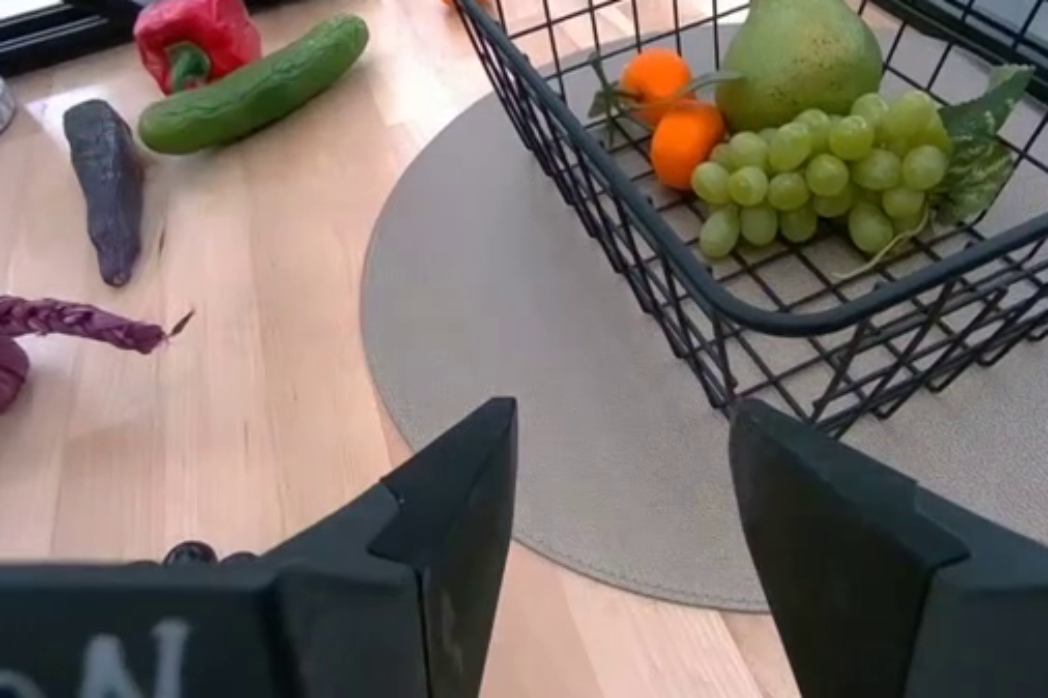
the cucumber located at (x=220, y=110) grip opening (mm) = 36
longest extent of the cucumber located at (x=220, y=110) (mm) = 158
further back: the cucumber located at (x=220, y=110) or the orange located at (x=657, y=73) = cucumber
estimated depth of the aubergine (mm) = 389
farther one between the round red pepper and the green pear = round red pepper
